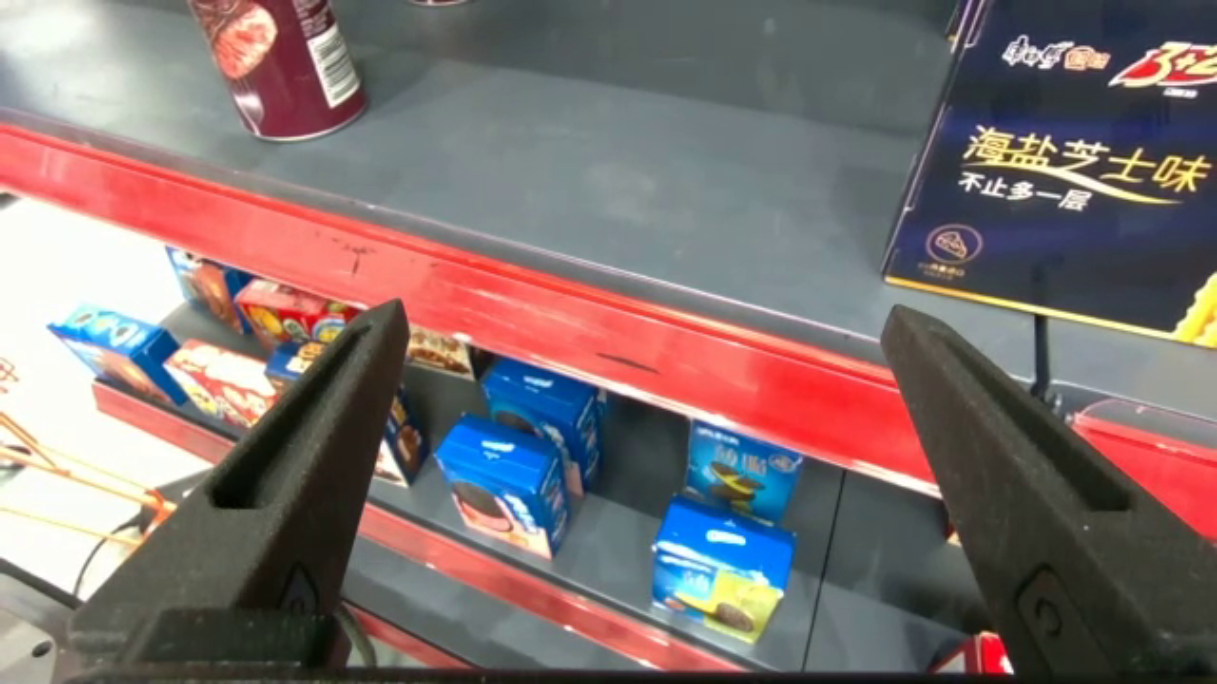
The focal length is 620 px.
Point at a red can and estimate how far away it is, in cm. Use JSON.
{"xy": [276, 40], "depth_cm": 29.1}
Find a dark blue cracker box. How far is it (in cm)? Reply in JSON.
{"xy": [501, 464], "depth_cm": 51.0}
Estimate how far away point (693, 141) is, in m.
0.310
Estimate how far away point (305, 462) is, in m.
0.080
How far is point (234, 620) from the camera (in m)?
0.061
